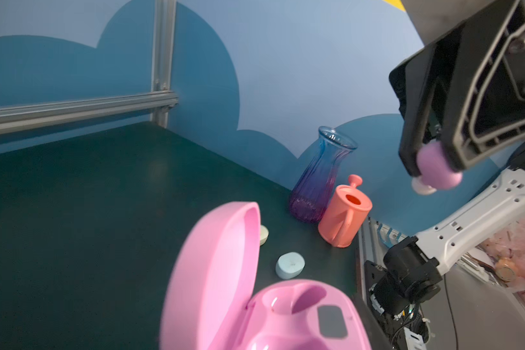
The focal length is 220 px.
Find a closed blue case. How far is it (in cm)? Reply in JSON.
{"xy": [289, 264], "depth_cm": 41.3}
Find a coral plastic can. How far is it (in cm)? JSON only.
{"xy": [345, 216], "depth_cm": 49.6}
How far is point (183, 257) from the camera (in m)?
0.075
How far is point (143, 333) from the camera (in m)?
0.273
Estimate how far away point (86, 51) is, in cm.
45.8
